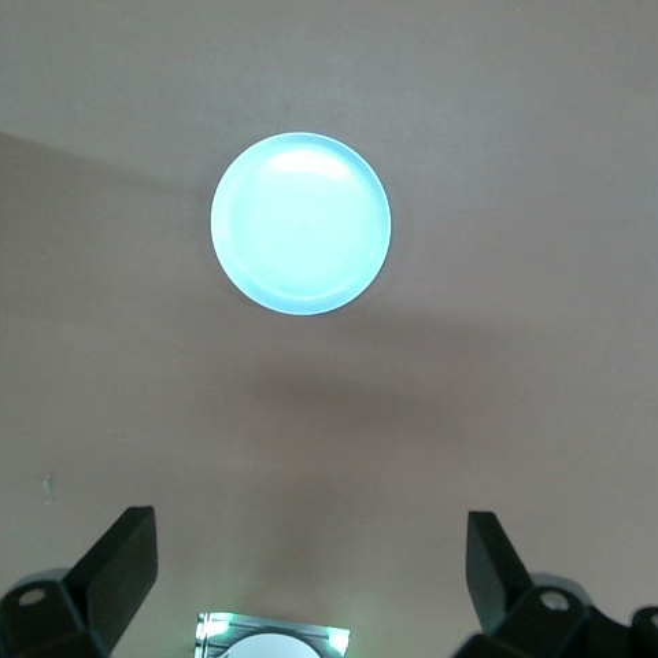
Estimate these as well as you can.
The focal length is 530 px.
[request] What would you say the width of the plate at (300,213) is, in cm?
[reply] 18.5
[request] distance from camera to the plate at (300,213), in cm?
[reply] 55.8
